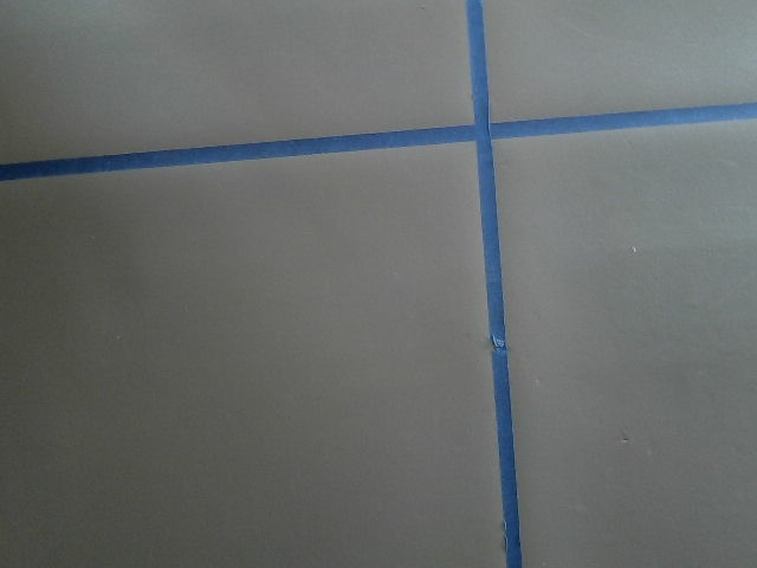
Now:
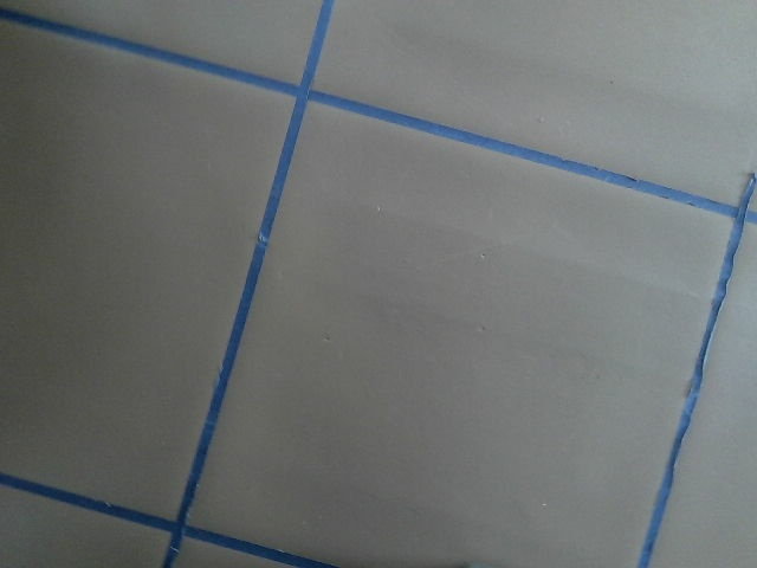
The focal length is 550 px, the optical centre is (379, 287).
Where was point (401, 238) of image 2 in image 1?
[677, 276]
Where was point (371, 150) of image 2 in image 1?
[599, 175]
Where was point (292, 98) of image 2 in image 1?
[471, 144]
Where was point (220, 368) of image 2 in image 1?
[502, 525]
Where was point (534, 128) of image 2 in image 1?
out of view
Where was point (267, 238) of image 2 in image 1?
[504, 339]
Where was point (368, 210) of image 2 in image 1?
[621, 255]
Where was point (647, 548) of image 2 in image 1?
out of view
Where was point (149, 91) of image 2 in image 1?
[281, 203]
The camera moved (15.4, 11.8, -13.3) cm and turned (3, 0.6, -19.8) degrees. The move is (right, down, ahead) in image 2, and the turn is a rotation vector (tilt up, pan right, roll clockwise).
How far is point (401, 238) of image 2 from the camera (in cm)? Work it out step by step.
Match in image 1: (677, 276)
Lens distortion: small
Without the rotation = (677, 276) rotated by (-3, -0.6, 19.8) degrees = (652, 405)
Shift in x = 652 - 401 = 251 px
Pixels from centre = 652 - 379 = 273 px
Depth = (focal length · move right - pixels from centre · move ahead) / shift = (550 · 15.4 - 273 · (-13.3)) / 251 = (8470 - (-3630.9)) / 251 = 12100.9 / 251 = 48.2 cm
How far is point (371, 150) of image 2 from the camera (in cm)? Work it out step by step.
Match in image 1: (599, 175)
Lens distortion: small
Without the rotation = (599, 175) rotated by (-3, -0.6, 19.8) degrees = (611, 284)
Shift in x = 611 - 371 = 240 px
Pixels from centre = 611 - 379 = 232 px
Depth = (focal length · move right - pixels from centre · move ahead) / shift = (550 · 15.4 - 232 · (-13.3)) / 240 = (8470 - (-3085.6)) / 240 = 11555.6 / 240 = 48.1 cm
